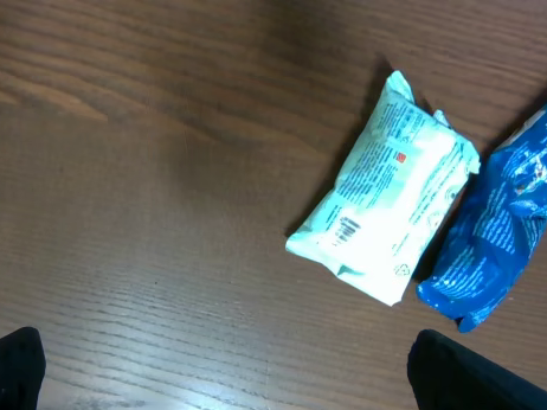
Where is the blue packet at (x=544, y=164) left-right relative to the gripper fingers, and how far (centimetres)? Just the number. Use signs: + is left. -20.4
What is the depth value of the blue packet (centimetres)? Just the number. 24.2
